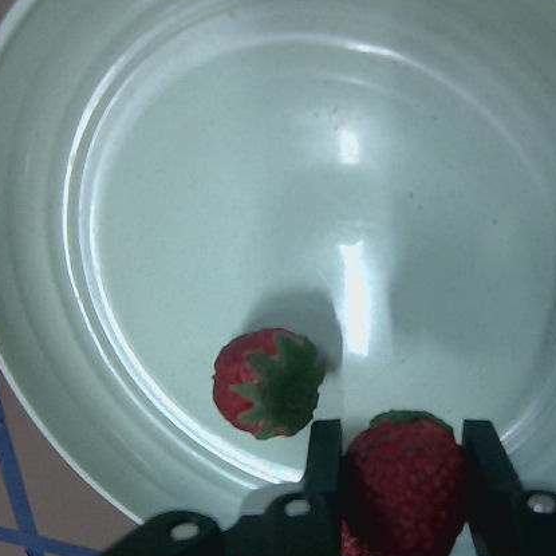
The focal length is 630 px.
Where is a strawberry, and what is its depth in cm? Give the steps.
Pixel: (269, 371)
Endpoints: (269, 328), (269, 437)
Apparent size = 437 - 328 = 109 px
True size ≈ 3.0 cm
Depth = focal length · true size / apparent size = 630 · 3.0 / 109 = 17.3 cm
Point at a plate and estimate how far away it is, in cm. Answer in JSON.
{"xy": [442, 184], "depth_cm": 15.3}
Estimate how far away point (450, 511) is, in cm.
13.3
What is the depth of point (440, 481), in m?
0.134
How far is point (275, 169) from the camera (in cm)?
16.2
